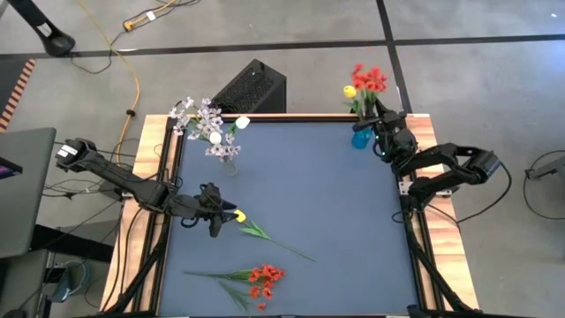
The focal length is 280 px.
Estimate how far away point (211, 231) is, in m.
0.801
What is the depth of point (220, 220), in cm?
80.9
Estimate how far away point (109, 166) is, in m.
0.741
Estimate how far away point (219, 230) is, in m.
0.803
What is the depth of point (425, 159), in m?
0.795
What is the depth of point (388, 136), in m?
0.906
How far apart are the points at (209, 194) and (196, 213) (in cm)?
7.1
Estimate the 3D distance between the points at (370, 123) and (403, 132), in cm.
13.0
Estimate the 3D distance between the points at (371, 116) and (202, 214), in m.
0.612
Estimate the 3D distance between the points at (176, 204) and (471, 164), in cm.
74.1
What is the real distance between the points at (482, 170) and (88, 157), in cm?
97.2
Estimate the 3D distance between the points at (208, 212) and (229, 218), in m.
0.070
